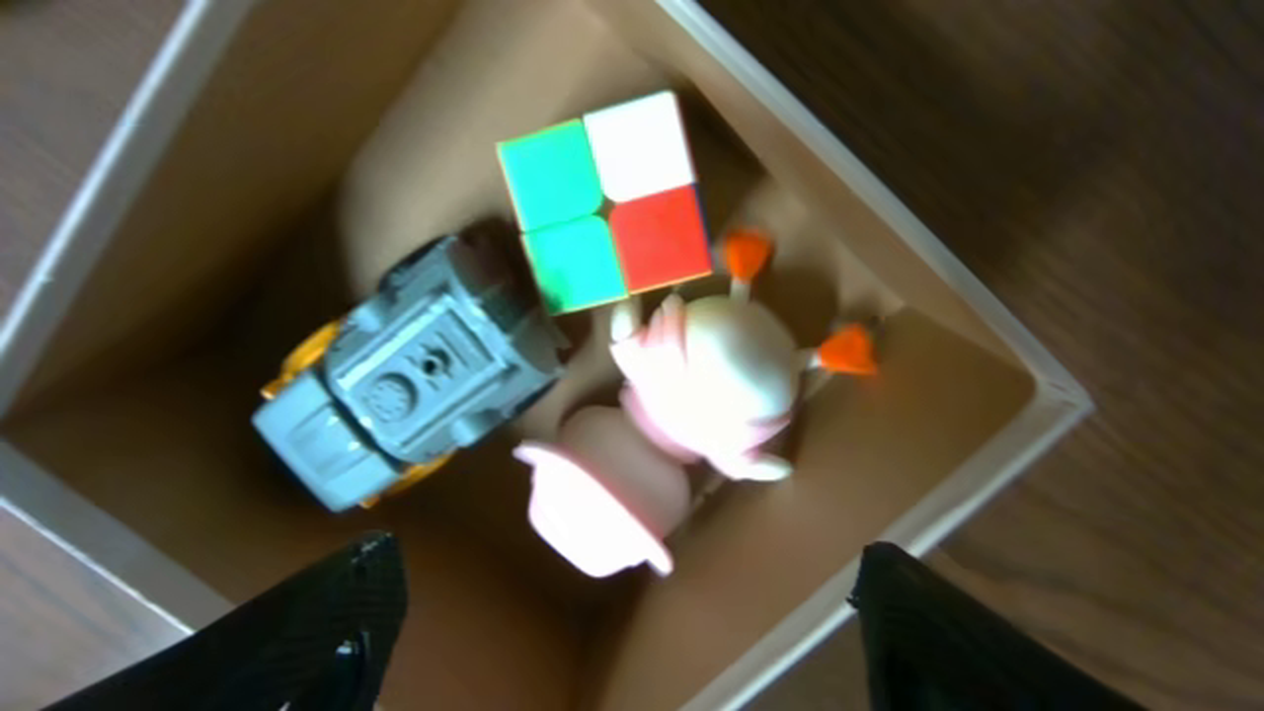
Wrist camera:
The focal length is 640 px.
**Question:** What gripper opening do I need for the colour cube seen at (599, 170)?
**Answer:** 49 millimetres.

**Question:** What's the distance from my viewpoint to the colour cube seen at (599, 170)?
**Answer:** 171 millimetres.

